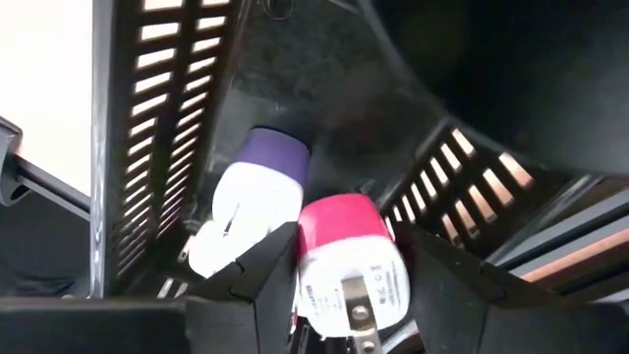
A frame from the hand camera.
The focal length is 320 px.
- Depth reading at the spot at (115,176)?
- roughly 9.2 cm
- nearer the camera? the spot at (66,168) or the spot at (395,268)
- the spot at (395,268)
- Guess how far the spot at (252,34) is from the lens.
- roughly 10.9 cm
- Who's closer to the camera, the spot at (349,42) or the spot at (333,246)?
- the spot at (333,246)
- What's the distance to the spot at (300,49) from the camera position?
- roughly 11.0 cm
